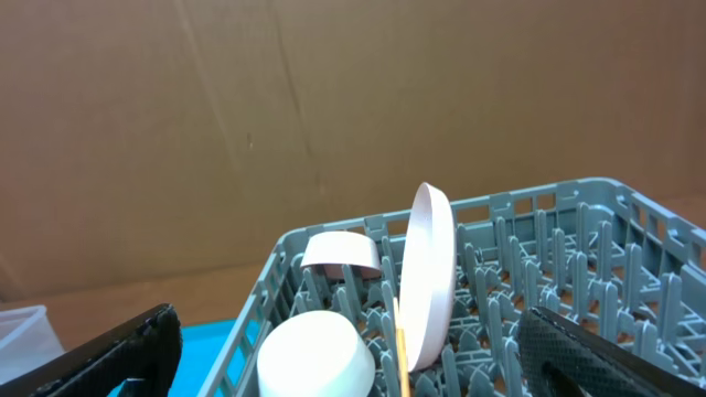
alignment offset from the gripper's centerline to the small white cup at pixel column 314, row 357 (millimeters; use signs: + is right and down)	(-33, 199)
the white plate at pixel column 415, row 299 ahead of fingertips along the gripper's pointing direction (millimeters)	251
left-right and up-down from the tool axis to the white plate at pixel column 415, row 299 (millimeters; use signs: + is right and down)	(73, 204)
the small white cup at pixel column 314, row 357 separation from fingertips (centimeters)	26
